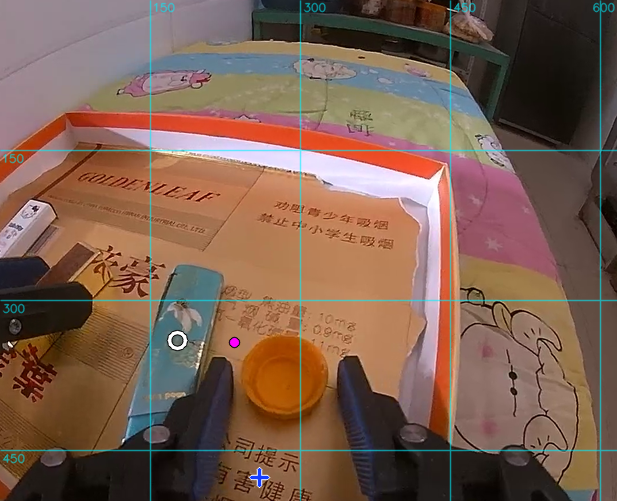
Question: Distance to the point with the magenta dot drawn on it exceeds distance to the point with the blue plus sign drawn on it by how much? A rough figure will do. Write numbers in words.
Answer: three centimetres

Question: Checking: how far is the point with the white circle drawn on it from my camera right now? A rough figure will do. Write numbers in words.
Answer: twelve centimetres

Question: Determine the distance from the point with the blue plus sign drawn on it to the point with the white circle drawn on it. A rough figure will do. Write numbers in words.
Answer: six centimetres

